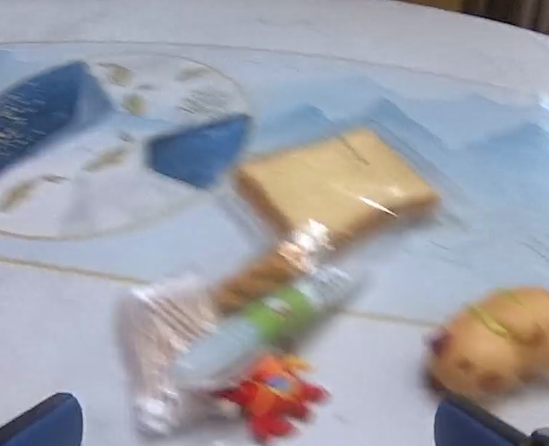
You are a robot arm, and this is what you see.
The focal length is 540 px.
Check whether the small red toy @ (274,395) lies at a greater depth than the spot at (506,266). Return a boolean.
Answer: false
Of the two, the spot at (420,80) and the spot at (181,311), which is closest to the camera?
Answer: the spot at (181,311)
Out of the spot at (237,99) and the spot at (174,11), which is closer in?
Answer: the spot at (237,99)
I'd like the distance from the camera to the spot at (252,200). Use inches.
Answer: 13.1 inches
